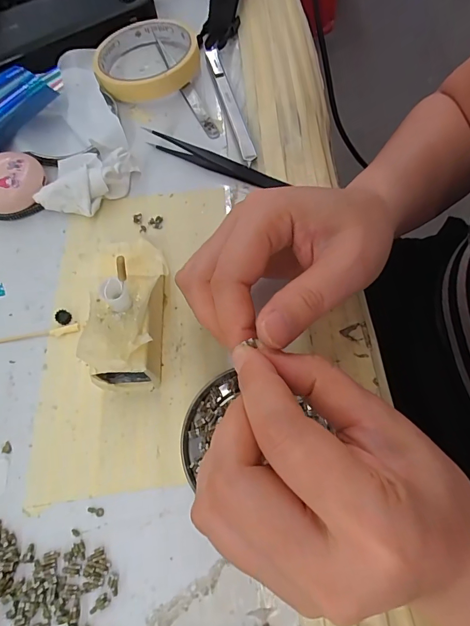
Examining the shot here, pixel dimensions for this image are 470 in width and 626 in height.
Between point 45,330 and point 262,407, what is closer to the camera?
point 262,407

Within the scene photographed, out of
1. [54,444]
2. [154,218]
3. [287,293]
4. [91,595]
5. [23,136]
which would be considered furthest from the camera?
[23,136]

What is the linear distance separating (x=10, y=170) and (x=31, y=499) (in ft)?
0.69

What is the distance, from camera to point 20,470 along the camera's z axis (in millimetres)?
213

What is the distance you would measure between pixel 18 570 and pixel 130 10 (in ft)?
1.37

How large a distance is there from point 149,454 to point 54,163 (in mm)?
228

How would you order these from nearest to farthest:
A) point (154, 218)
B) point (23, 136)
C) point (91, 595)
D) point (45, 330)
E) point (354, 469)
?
1. point (354, 469)
2. point (91, 595)
3. point (45, 330)
4. point (154, 218)
5. point (23, 136)

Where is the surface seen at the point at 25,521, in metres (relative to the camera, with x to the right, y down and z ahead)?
(-0.108, 0.107, 0.202)

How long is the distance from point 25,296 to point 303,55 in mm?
300

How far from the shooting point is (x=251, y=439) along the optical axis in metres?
0.13

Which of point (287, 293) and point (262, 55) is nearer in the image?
point (287, 293)

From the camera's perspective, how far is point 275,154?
0.29m

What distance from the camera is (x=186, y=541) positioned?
0.20 m

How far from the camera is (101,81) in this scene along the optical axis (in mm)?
316

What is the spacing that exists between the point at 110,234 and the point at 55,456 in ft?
0.47

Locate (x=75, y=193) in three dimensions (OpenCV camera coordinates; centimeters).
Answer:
(-10.9, -8.2, 26.4)

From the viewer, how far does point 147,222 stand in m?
0.27

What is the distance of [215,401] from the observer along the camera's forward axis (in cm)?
21.7

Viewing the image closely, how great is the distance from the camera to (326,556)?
0.364 ft

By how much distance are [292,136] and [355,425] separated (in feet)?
0.76

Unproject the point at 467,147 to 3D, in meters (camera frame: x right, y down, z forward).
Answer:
(0.181, -0.130, 0.300)

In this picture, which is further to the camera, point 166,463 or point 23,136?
point 23,136

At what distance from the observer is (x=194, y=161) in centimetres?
29.1
